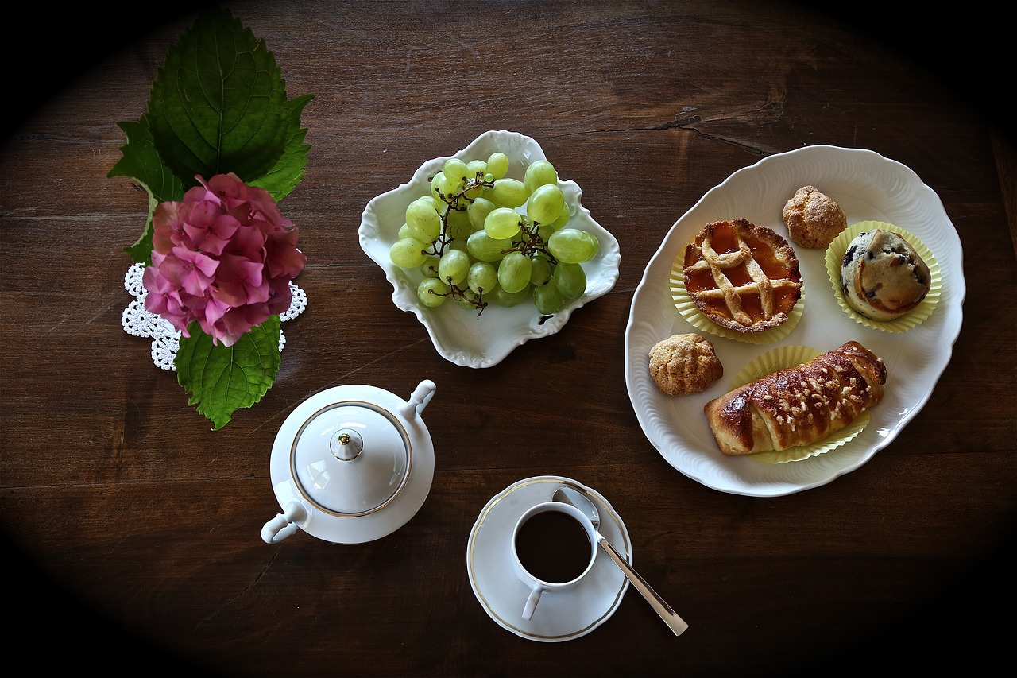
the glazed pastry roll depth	60 cm
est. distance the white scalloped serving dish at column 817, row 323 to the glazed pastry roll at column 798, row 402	9 cm
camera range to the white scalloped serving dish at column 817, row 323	65 cm
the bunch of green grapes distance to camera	59 cm
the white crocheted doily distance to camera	63 cm
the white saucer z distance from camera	58 cm
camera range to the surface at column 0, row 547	60 cm
